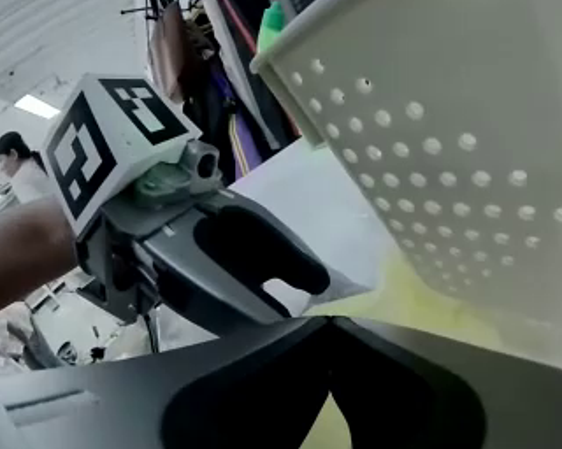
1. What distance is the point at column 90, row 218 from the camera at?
12.9 cm
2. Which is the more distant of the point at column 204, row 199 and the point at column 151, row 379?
the point at column 204, row 199
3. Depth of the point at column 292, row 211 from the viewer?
40.2 cm
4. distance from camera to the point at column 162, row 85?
88.8 cm
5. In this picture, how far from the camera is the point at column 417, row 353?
7.2 cm
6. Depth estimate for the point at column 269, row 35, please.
33.7 cm
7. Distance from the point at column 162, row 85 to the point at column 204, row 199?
94.2 cm
